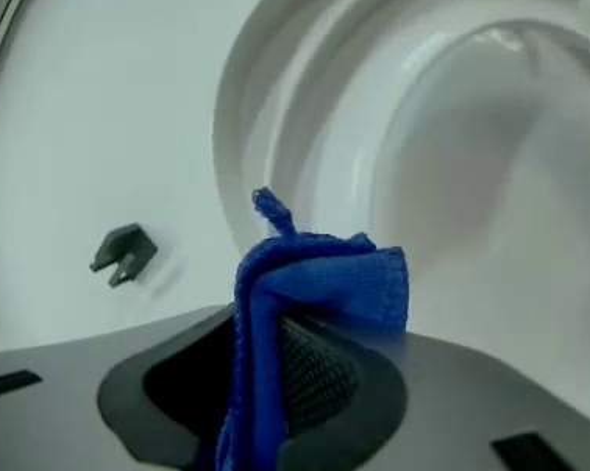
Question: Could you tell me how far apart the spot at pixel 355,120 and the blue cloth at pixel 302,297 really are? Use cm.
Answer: Close to 15.5 centimetres.

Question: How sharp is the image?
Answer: The image is somewhat soft and slightly blurry.

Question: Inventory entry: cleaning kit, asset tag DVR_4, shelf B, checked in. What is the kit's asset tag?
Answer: DVR_4

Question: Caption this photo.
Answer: A gripper holds a folded blue cloth near a white, rounded fixture.

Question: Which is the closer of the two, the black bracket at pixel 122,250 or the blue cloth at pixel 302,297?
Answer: The blue cloth is the nearer one.

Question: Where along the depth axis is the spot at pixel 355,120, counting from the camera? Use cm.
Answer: Around 18.5 centimetres.

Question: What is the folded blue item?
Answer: A cloth

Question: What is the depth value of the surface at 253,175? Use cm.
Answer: 21.1 centimetres, roughly.

